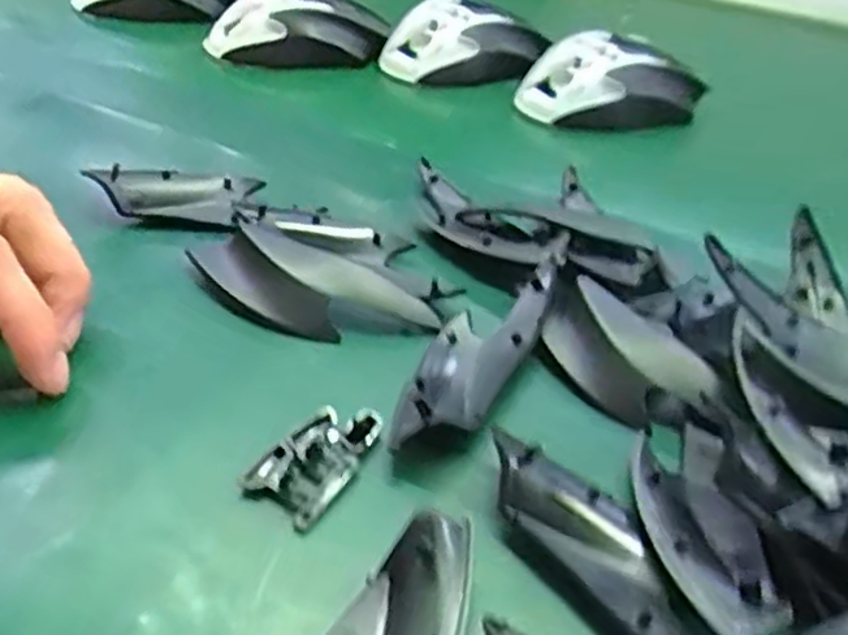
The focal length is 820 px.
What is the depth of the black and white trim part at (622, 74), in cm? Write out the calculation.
Endpoints: (515, 90), (707, 89)
Actual span ≈ 10.8 cm
Span in the image = √((707 - 515)² + (90 - 89)²) = 192 px
Distance = focal length × actual span / span in the image = 820 × 10.8 / 192 = 46.1 cm
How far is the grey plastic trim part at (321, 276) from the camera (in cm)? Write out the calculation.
Endpoints: (191, 247), (435, 330)
Actual span ≈ 9.7 cm
Span in the image = √((435 - 191)² + (330 - 247)²) = 258 px
Distance = focal length × actual span / span in the image = 820 × 9.7 / 258 = 30.8 cm
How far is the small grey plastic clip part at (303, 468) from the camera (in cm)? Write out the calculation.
Endpoints: (374, 410), (288, 510)
Actual span ≈ 4.0 cm
Span in the image = √((374 - 288)² + (510 - 410)²) = 132 px
Distance = focal length × actual span / span in the image = 820 × 4.0 / 132 = 24.8 cm
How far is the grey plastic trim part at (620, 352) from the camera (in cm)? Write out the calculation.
Endpoints: (548, 313), (707, 413)
Actual span ≈ 6.5 cm
Span in the image = √((707 - 548)² + (413 - 313)²) = 188 px
Distance = focal length × actual span / span in the image = 820 × 6.5 / 188 = 28.4 cm
